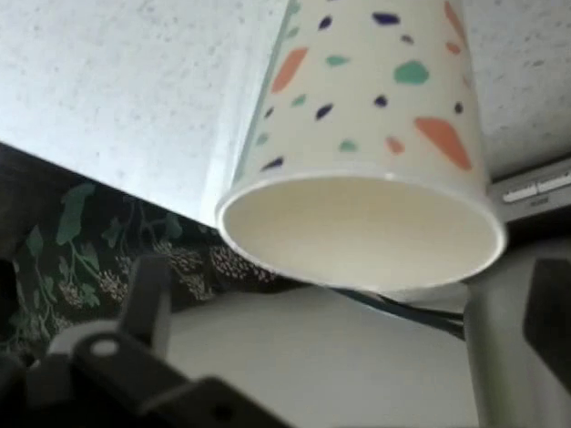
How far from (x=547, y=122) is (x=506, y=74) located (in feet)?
0.15

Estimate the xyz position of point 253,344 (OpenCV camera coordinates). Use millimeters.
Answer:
(-52, 207, 1060)

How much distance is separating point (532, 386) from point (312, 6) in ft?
0.77

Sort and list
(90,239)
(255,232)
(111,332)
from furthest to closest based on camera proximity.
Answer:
(90,239) > (255,232) > (111,332)

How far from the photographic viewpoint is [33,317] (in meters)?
1.52

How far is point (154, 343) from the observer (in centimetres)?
12.7

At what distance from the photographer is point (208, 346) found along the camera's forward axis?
1179mm

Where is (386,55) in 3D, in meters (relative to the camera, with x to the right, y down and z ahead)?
(0.028, -0.046, 0.194)

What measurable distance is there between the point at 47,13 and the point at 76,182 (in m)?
1.11

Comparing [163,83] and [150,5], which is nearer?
[150,5]

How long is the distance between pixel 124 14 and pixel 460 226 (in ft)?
0.59

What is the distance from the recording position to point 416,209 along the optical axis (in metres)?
0.21

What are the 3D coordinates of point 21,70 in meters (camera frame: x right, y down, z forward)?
(-0.141, -0.077, 0.344)

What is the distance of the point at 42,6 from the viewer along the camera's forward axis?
0.30 m

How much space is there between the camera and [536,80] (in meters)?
0.31

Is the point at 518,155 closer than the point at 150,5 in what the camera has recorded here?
No

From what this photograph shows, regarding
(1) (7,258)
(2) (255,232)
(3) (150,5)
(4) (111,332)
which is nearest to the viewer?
(4) (111,332)

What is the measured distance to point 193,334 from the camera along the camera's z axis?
4.059 ft

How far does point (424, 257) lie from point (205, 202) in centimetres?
26.4

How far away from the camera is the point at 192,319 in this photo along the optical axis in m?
1.25

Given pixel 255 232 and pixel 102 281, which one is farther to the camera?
pixel 102 281

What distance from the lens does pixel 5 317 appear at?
1870 millimetres

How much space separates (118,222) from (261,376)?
1.191ft
